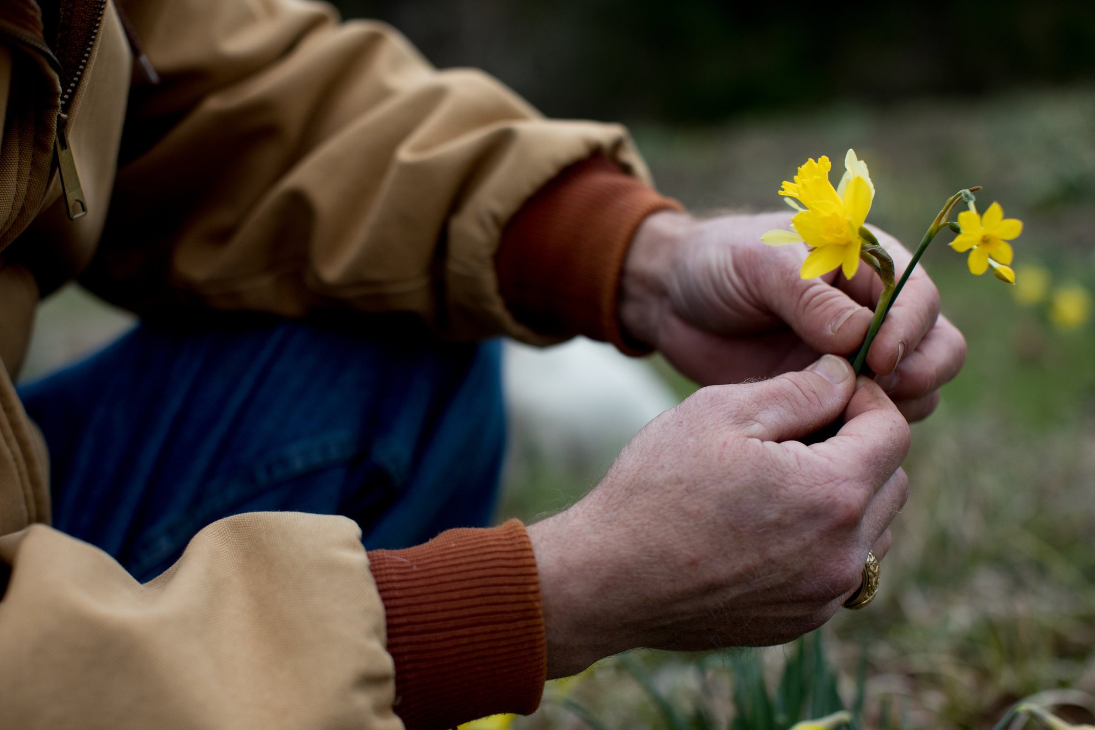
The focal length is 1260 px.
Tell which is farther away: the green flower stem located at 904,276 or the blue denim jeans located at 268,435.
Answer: I'd go with the blue denim jeans.
